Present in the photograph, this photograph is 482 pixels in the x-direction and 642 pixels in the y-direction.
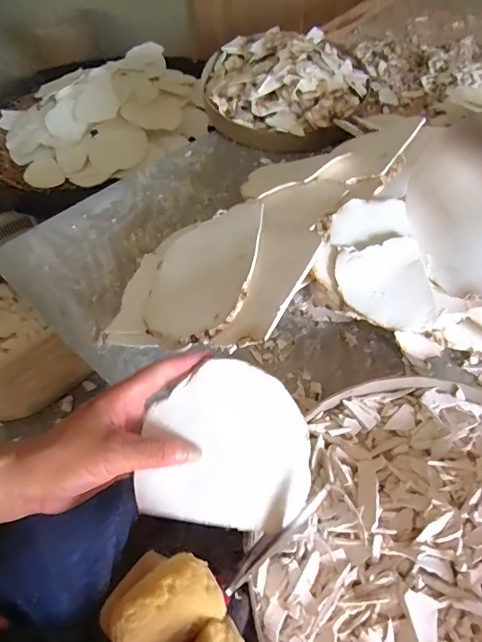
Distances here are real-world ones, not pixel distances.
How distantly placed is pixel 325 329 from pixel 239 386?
206 millimetres

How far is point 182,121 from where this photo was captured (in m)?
1.13

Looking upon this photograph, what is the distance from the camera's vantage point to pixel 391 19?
0.97 meters

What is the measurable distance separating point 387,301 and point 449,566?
225 millimetres

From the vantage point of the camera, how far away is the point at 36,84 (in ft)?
4.65

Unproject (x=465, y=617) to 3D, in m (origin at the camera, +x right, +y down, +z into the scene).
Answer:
(0.158, 0.208, 0.296)

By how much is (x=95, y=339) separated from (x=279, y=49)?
1.838ft

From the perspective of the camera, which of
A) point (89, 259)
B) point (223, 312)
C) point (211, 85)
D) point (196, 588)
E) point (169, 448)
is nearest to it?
point (196, 588)

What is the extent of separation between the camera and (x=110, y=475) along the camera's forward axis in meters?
0.27

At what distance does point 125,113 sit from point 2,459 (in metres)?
1.09

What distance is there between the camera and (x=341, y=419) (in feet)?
1.31

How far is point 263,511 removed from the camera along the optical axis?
0.29 meters

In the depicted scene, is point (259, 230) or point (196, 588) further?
point (259, 230)

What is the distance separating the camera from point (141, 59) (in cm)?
148.9

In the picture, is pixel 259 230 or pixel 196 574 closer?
pixel 196 574

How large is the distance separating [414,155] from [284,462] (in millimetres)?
395

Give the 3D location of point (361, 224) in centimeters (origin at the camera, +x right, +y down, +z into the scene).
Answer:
(12.8, -10.2, 44.7)

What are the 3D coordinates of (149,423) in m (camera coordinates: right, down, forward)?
(-0.066, 0.075, 0.306)

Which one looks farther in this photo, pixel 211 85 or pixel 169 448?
pixel 211 85

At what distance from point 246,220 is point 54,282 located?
0.27 m

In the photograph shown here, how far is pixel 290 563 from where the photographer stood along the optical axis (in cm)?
32.0

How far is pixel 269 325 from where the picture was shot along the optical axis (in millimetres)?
380

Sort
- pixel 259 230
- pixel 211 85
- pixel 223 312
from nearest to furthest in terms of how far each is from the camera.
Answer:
pixel 223 312, pixel 259 230, pixel 211 85
